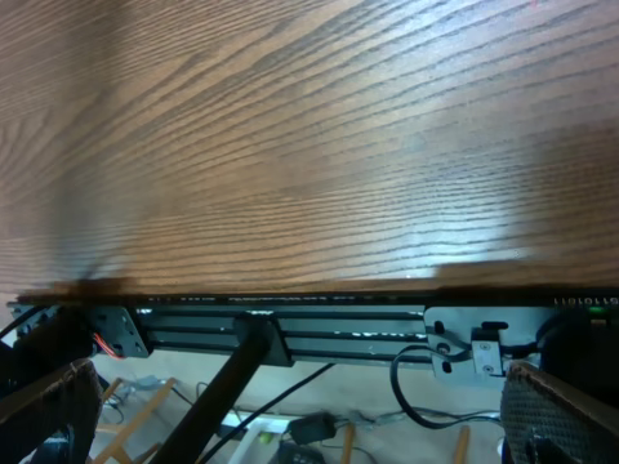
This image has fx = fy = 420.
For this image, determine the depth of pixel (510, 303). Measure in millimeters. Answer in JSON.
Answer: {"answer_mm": 261}
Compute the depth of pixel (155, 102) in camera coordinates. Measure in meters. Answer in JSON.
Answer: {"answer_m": 0.334}
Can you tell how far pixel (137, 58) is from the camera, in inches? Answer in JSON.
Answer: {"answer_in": 12.7}
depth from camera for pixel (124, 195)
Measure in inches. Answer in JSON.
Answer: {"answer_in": 15.6}
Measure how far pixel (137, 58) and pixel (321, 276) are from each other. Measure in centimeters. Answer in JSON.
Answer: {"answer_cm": 22.7}
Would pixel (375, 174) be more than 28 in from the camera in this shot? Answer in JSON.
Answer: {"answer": false}
